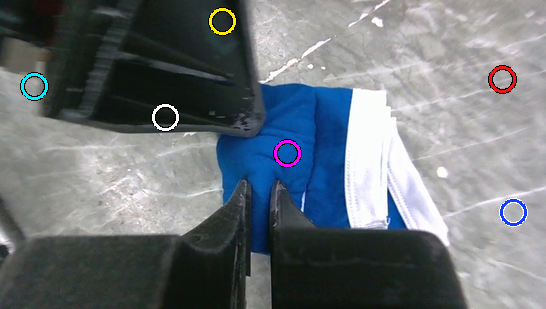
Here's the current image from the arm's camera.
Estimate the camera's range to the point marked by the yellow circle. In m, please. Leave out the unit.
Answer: 0.09
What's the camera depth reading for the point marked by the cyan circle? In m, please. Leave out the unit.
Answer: 0.17
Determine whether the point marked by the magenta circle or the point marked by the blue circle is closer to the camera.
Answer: point marked by the magenta circle
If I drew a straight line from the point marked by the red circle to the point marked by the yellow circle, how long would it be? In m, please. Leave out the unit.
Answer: 0.21
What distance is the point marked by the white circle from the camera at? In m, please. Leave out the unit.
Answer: 0.10
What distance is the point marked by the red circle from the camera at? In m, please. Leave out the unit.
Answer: 0.20
